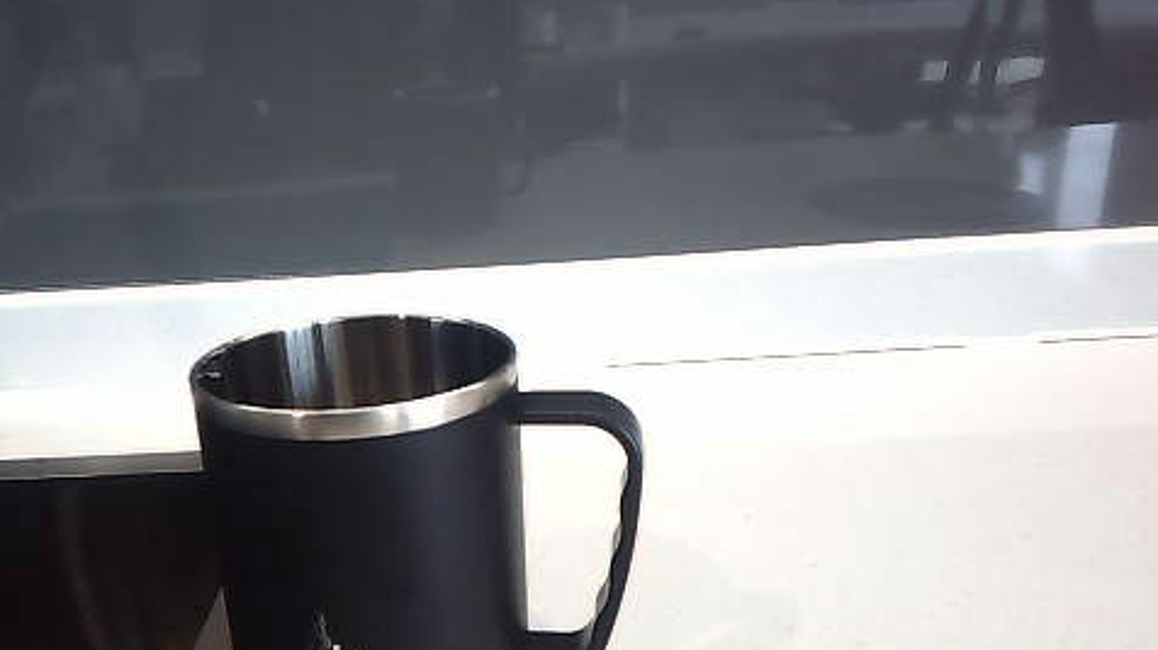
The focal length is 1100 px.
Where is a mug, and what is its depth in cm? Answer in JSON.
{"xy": [361, 551], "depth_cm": 25.8}
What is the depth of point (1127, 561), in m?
0.383
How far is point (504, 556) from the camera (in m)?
0.281
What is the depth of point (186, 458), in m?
0.509
